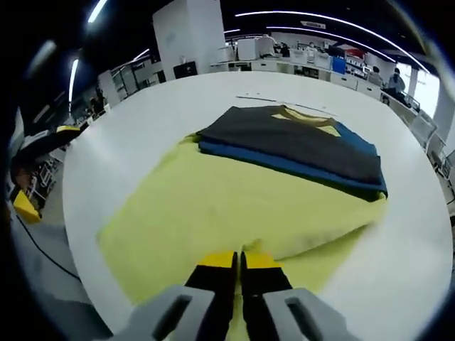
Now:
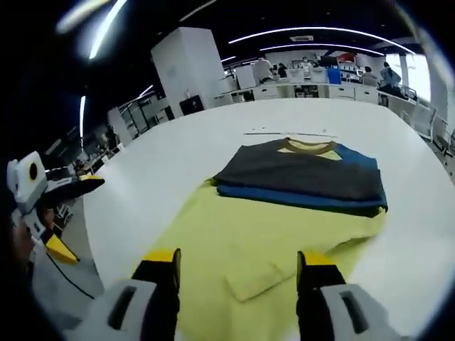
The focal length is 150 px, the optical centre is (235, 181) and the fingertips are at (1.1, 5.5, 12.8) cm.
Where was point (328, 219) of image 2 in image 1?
[321, 192]
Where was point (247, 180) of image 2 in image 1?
[233, 139]
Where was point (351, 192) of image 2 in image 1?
[349, 170]
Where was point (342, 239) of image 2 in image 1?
[337, 219]
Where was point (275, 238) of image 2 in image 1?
[259, 206]
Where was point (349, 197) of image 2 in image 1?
[346, 174]
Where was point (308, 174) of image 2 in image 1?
[304, 143]
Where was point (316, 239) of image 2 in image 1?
[307, 213]
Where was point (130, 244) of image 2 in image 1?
[103, 202]
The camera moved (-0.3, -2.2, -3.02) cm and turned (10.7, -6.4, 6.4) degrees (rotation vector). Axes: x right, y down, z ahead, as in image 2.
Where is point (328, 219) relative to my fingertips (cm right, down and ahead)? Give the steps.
Match in image 1: (321, 192)
Lens distortion: too large to triangulate
Estimated depth: about 17.2 cm
Right of the camera: about 12.6 cm
Down from the camera: about 5.1 cm
From the fingertips = (right, down, depth) - fingertips = (12.6, 5.1, 17.2) - (1.1, 5.5, 12.8) = (11.5, -0.4, 4.4) cm
Between the fingers? no
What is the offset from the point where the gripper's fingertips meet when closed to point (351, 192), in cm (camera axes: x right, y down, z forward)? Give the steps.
Match in image 1: (349, 170)
Lens distortion: too large to triangulate
Estimated depth: about 17.8 cm
Right of the camera: about 17.6 cm
Down from the camera: about 1.7 cm
From the fingertips = (right, down, depth) - fingertips = (17.6, 1.7, 17.8) - (1.1, 5.5, 12.8) = (16.5, -3.8, 5.0) cm
Between the fingers? no
